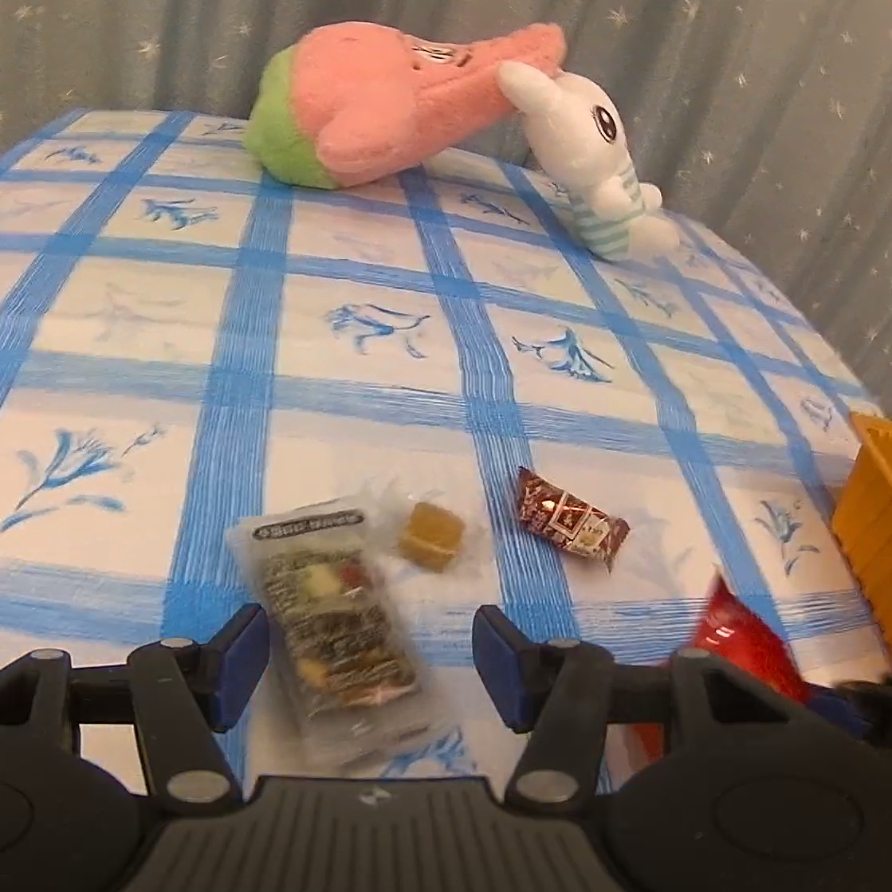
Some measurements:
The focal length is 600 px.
Find the distance between the small caramel at [430, 533] and the camera. Roughly is fine. Its depth is about 8 inches.
Please determine how far apart the small caramel at [430, 533] and the white rabbit plush at [572, 123] are. Roughly is fine. It's about 13 inches.
Can the hand, opened 1.8 inches, get around the small caramel at [430, 533]? (Y/N) Y
